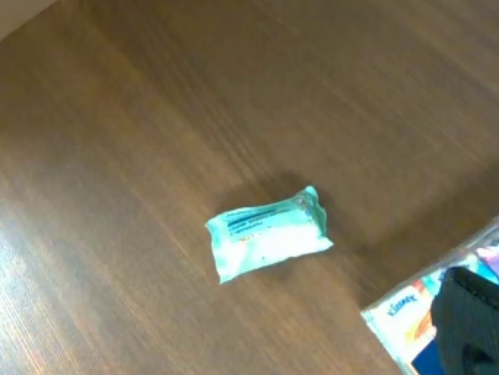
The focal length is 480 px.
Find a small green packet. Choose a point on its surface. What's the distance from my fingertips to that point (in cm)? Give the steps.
Where the fingertips would meet: pixel (200, 297), depth: about 9.5 cm
Small green packet: pixel (264, 235), depth: about 45.1 cm
Forward = object depth - fingertip depth = 45.1 - 9.5 = 35.6 cm
Right of the fingertips: about 5.7 cm
Down from the fingertips: about 6.7 cm
Straight-line distance = sqrt(forward^2 + right^2 + down^2) = sqrt(35.6^2 + 5.7^2 + 6.7^2) = 36.7 cm
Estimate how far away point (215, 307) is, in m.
0.470
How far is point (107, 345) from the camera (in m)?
0.466
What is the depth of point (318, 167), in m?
0.515
